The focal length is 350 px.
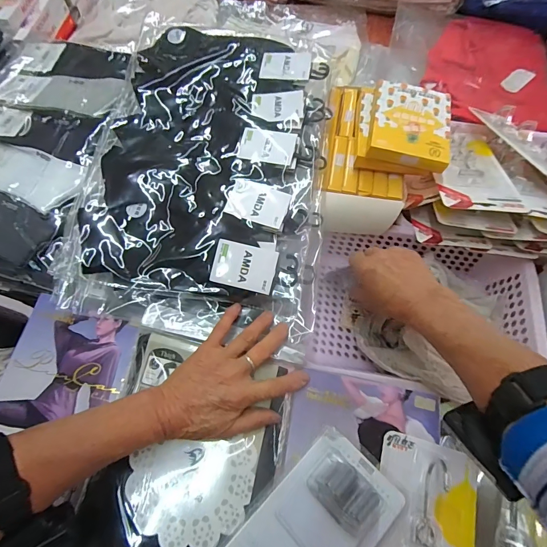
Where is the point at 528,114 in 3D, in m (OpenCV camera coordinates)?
(0.470, -0.297, 0.708)

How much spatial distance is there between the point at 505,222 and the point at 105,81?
23.83 inches

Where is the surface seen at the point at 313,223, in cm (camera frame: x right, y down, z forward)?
(4.5, -6.0, 42.8)

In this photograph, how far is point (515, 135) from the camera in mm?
547

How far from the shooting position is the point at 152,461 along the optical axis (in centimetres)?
33.7

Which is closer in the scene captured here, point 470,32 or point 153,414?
point 153,414

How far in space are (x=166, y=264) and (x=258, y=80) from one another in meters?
0.289

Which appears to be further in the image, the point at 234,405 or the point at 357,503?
the point at 234,405

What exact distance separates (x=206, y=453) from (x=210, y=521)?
5.7 cm

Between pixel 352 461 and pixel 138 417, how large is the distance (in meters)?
0.209

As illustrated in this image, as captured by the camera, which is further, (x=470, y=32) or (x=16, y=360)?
(x=470, y=32)

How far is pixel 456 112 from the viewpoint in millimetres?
690

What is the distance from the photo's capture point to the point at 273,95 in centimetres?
48.3

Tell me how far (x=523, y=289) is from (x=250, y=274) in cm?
36.8

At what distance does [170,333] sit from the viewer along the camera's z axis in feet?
1.267

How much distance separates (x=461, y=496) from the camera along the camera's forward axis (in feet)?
1.142

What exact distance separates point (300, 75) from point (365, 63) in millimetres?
311

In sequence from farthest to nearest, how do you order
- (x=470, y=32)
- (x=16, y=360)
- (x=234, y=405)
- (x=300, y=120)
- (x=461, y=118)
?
(x=470, y=32), (x=461, y=118), (x=300, y=120), (x=16, y=360), (x=234, y=405)

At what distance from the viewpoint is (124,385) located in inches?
14.51

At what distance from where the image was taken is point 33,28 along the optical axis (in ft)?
2.149

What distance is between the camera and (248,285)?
391 millimetres

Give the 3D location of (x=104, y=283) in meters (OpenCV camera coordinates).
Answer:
(-0.205, 0.013, 0.393)

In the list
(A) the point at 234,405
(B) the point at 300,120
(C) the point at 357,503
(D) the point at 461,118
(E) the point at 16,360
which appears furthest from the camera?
(D) the point at 461,118
